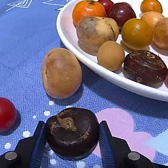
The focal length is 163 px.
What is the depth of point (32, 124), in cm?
14.1
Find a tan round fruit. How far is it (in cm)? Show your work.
Position in the image: (61, 73)
Endpoints: (61, 48), (61, 99)
Size in the image = 99 − 48 = 51 px
True size ≈ 4.3 cm
Depth = focal length × true size ÷ size in the image = 163 × 4.3 ÷ 51 = 13.7 cm
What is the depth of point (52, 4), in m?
0.318
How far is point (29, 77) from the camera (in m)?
0.178
